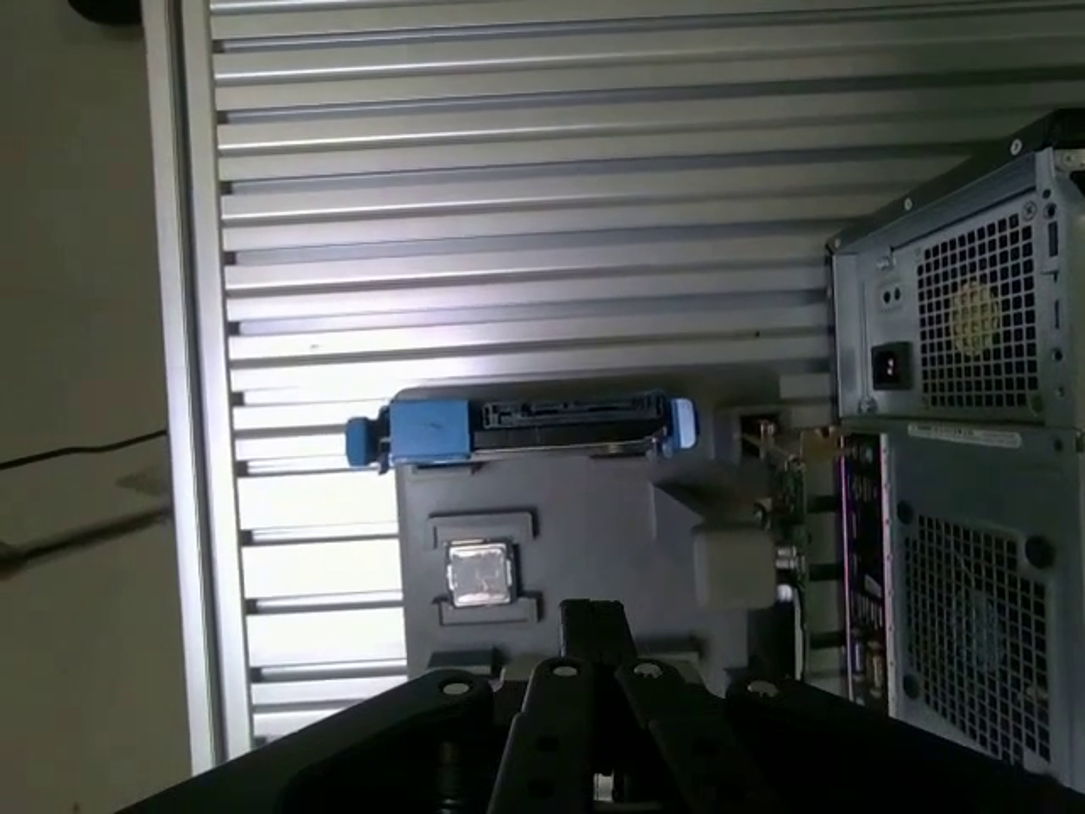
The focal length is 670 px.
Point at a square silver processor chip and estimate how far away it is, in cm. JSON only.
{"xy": [480, 563], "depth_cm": 36.2}
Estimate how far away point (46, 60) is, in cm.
114.7
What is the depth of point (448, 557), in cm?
36.3
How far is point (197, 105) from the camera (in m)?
0.376
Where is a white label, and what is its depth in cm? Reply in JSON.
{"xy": [1001, 440], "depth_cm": 24.3}
